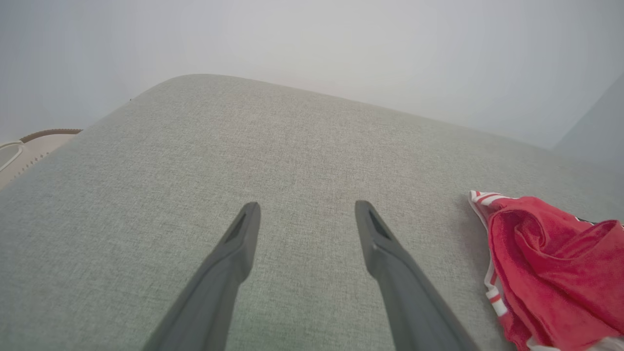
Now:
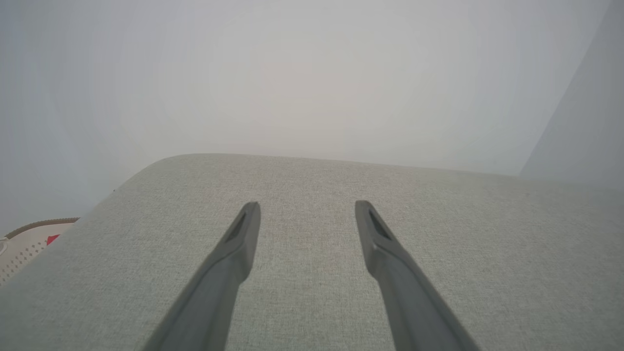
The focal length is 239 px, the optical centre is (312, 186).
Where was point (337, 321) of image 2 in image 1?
[356, 250]
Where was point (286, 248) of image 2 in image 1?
[309, 175]
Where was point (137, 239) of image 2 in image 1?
[155, 146]
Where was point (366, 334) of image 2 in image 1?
hidden
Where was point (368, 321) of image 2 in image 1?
hidden
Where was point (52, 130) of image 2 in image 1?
[65, 35]
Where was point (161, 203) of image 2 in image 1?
[180, 115]
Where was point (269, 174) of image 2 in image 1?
[294, 103]
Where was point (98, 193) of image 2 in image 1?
[111, 109]
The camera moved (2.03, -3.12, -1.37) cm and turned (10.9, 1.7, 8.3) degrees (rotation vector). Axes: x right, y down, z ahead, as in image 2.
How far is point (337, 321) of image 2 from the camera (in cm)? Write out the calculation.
In image 1: (356, 250)
Lens distortion: small
With the camera's turn undone = (356, 250) rotated by (-10.9, -1.7, -8.3) degrees = (364, 294)
Parallax in x = 364 − 337 = 27 px
Pixels from centre = 364 − 312 = 52 px
Depth = (focal length × move right − pixels from centre × move ahead) ÷ parallax = (239 × 2.03 − 52 × (-1.37)) ÷ 27 = (485.17 − (-71.24)) ÷ 27 = 556.41 ÷ 27 = 20.6 cm
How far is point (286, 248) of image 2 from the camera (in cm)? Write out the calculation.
In image 1: (309, 175)
Lens distortion: small
With the camera's turn undone = (309, 175) rotated by (-10.9, -1.7, -8.3) degrees = (304, 222)
Parallax in y = 222 − 248 = -26 px
Pixels from centre = 222 − 186 = 36 px
Depth = (focal length × move down − pixels from centre × move ahead) ÷ parallax = (239 × (-3.12) − 36 × (-1.37)) ÷ (-26) = (-745.68 − (-49.32)) ÷ (-26) = -696.36 ÷ (-26) = 26.8 cm
